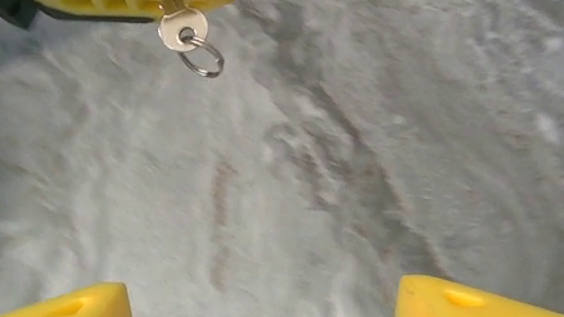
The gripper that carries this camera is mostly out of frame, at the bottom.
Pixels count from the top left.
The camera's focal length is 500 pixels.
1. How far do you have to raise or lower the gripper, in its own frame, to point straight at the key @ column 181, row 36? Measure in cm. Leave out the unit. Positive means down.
-2.8
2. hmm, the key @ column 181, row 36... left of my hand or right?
left
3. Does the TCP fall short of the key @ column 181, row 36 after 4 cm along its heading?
yes
